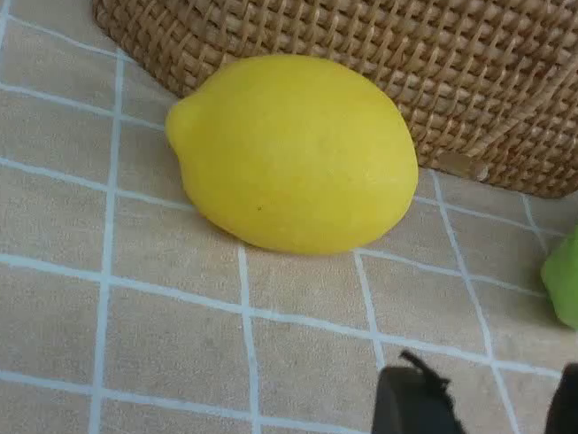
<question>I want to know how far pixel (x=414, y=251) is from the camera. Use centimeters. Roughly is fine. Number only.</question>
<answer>34</answer>
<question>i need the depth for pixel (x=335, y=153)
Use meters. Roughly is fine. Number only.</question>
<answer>0.25</answer>
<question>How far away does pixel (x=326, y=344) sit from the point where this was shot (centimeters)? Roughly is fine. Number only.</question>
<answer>28</answer>
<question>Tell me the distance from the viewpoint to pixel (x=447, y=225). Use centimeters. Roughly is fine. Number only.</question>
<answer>37</answer>
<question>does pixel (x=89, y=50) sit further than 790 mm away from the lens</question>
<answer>no</answer>
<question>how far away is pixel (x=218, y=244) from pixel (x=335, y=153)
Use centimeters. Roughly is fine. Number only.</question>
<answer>7</answer>
